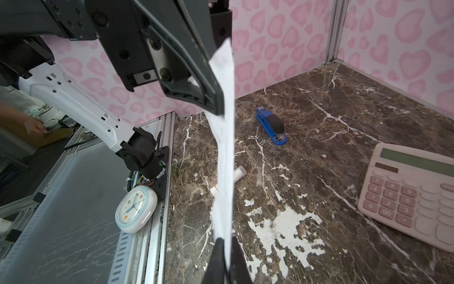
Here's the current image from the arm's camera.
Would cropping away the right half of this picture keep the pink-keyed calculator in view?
No.
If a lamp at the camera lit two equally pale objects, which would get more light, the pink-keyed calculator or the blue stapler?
The pink-keyed calculator.
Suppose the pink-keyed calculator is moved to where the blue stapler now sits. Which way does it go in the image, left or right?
Left.
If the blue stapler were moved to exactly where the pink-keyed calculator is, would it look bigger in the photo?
Yes.
